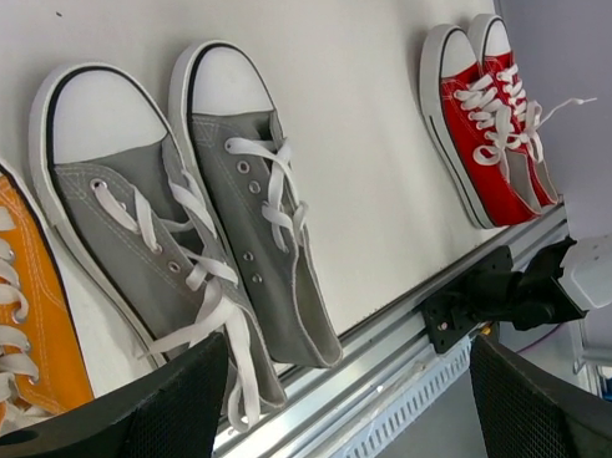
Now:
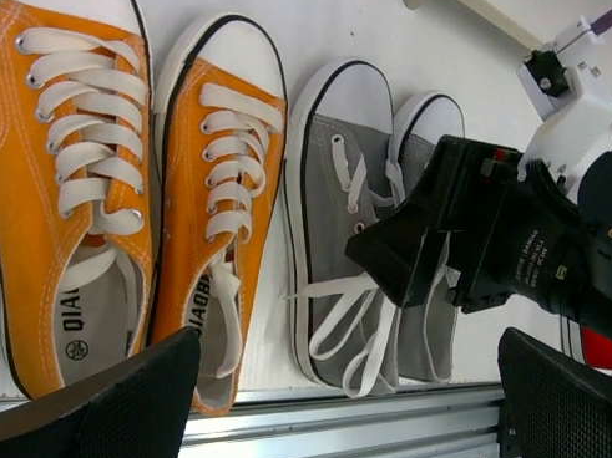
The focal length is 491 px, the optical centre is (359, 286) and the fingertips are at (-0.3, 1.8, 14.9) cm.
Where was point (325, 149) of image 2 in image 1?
[91, 200]
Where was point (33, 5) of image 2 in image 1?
out of view
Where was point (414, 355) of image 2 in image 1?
[299, 348]
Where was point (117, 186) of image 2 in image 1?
out of view
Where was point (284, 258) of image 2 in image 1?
[120, 321]
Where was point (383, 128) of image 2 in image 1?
[146, 140]
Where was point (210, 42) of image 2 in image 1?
out of view
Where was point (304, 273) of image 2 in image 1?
[144, 331]
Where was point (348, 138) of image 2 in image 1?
[109, 178]
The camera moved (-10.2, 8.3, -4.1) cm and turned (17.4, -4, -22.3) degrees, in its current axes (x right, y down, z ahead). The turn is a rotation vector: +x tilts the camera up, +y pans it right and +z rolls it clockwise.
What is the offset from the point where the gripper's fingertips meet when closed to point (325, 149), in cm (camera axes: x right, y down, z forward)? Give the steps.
Match in image 1: (91, 200)
Lens distortion: small
Without the rotation = (91, 200) rotated by (-17.4, 4, 22.3) degrees = (163, 264)
Disparity in x = 163 - 325 = -162 px
Pixels from centre = 163 - 359 = -196 px
Depth = (focal length · move right - pixels from centre · move ahead) / disparity = (491 · (-10.2) - (-196) · (-4.1)) / (-162) = (-5008.2 - 803.6) / (-162) = -5811.8 / (-162) = 35.9 cm
Right of the camera = (x - centre x) · depth / focal length = (325 - 359) · 35.9 / 491 = -2.5 cm
Down from the camera = (y - centre y) · depth / focal length = (149 - 286) · 35.9 / 491 = -10.0 cm
Offset = (right, down, depth) - fingertips = (-2.5, -10.0, 35.9) - (-0.3, 1.8, 14.9) = (-2.2, -11.8, 21.0) cm
Between the fingers? no
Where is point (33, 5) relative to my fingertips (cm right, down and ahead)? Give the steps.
Match in image 1: out of view, so can't triangulate
Depth ≈ 23.5 cm
Right of the camera ≈ -15.8 cm
Down from the camera ≈ -13.7 cm
Offset = (right, down, depth) - fingertips = (-15.8, -13.7, 23.5) - (-0.3, 1.8, 14.9) = (-15.5, -15.5, 8.6) cm
Between the fingers? no
